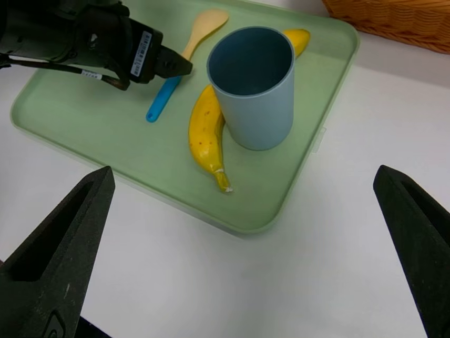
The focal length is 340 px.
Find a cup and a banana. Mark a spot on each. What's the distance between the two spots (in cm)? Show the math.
Cup: at (251, 58), depth ~ 31.2 cm
Banana: at (207, 120), depth ~ 34.6 cm
Difference in the image plane ~ 6.4 cm
Depth difference = 34.6 - 31.2 = 3.4 cm
Total distance = sqrt(difference in the image plane**2 + depth difference**2) = sqrt(6.4**2 + 3.4**2) = 7.2 cm
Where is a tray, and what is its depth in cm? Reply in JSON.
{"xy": [71, 109], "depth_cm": 43.7}
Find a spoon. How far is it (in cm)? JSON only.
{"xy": [212, 19], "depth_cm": 42.6}
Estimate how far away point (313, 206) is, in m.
0.33
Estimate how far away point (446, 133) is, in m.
0.33
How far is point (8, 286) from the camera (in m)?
0.07
